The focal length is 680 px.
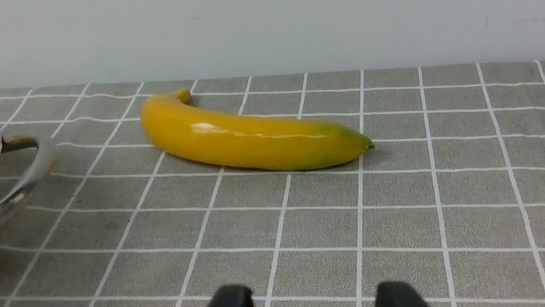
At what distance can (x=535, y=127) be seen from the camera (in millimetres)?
463

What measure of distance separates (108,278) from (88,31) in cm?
26.5

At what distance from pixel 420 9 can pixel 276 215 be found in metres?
0.223

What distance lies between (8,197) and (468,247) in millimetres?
238

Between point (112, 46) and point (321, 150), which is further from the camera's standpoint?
point (112, 46)

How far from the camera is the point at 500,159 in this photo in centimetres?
43.5

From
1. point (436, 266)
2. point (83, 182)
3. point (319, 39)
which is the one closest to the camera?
point (436, 266)

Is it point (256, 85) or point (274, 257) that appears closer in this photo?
point (274, 257)

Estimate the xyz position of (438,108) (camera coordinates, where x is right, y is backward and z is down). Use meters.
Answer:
(0.122, -0.500, -0.033)

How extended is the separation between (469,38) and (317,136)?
18.7 cm

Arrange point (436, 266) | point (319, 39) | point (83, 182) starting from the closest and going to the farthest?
point (436, 266) → point (83, 182) → point (319, 39)

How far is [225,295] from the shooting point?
4.35 inches

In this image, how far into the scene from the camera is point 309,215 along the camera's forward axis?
411 millimetres

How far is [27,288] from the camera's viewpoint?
38.9 centimetres

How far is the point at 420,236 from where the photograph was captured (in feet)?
1.257

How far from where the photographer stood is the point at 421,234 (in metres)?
0.384

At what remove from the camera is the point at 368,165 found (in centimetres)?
45.0

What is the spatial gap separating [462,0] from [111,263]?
32.8 centimetres

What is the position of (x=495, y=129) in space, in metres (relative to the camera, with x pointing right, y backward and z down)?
(0.154, -0.465, -0.017)

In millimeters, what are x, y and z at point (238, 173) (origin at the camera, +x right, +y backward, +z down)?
(-23, -460, 14)

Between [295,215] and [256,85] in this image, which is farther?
[256,85]

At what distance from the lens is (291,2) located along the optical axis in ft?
1.780
